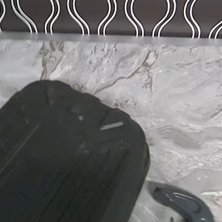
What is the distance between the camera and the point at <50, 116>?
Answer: About 0.27 meters.
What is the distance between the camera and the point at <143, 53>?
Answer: About 0.41 meters.
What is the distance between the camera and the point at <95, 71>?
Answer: About 0.40 meters.
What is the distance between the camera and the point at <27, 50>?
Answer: About 0.43 meters.
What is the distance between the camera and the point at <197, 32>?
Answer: About 0.46 meters.
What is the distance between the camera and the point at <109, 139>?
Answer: About 0.25 meters.
